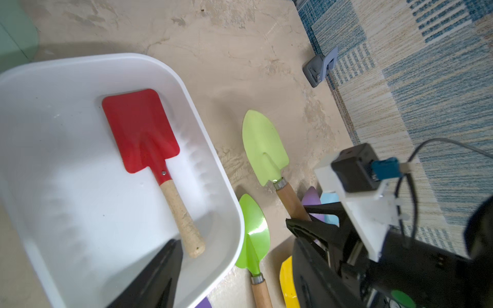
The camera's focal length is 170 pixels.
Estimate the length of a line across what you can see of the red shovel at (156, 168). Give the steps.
True size ~ 19.8 cm
Edge pixels: (128, 93), (188, 254)
Size in the image = sqrt((188 - 128)**2 + (254 - 93)**2) = 172 px
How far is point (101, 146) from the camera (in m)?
0.20
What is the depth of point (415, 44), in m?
0.38
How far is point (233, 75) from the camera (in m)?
0.33
